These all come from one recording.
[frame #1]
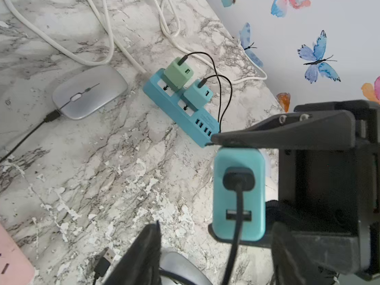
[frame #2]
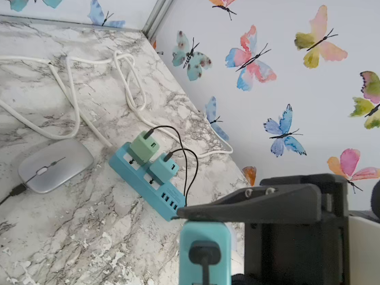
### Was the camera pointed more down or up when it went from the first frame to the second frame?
up

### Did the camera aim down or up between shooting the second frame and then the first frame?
down

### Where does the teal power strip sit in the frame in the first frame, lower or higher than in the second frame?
higher

